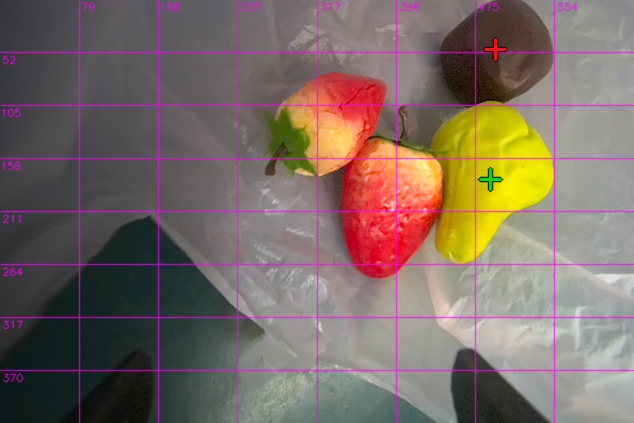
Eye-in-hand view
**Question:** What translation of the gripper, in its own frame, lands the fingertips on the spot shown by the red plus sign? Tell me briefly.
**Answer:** Go 4.7 inches right, 2.0 inches up and 6.5 inches forward.

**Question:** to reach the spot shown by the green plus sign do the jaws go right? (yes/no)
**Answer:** yes

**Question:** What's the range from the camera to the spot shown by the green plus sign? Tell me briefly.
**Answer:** About 8.0 inches from the camera.

